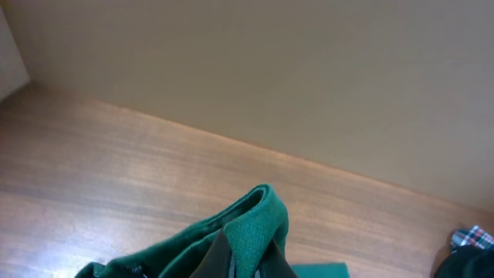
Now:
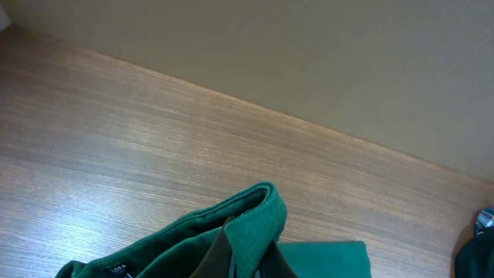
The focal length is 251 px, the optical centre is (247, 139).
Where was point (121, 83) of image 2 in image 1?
[123, 127]
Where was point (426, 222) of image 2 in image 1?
[403, 243]
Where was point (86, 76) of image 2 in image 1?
[92, 122]
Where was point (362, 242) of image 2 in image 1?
[344, 264]
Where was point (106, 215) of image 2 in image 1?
[109, 245]
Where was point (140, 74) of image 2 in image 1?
[140, 119]
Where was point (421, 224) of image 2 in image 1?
[399, 245]
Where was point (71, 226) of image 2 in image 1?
[77, 256]
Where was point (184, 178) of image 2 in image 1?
[179, 210]
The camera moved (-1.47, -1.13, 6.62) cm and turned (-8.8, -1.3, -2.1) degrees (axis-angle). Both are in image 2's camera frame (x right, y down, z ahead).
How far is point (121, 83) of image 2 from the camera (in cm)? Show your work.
Same point in image 1: (123, 127)
Lens distortion: small
Corrected for the turn = (123, 127) rotated by (8.8, 1.3, 2.1) degrees = (129, 84)
Disparity in x = 129 - 121 = 8 px, too small to triangulate
Depth by eye: about 51.0 cm
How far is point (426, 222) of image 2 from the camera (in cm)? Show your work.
Same point in image 1: (403, 243)
Lens distortion: small
Corrected for the turn = (403, 243) rotated by (8.8, 1.3, 2.1) degrees = (400, 207)
Disparity in x = 400 - 426 = -26 px
Pixels from centre = 400 - 247 = 153 px
Depth = (focal length * move right - pixels from centre * move ahead) / disparity = (251 * (-1.47) - 153 * 6.62) / (-26) = (-368.97 - 1012.86) / (-26) = -1381.83 / (-26) = 53.1 cm
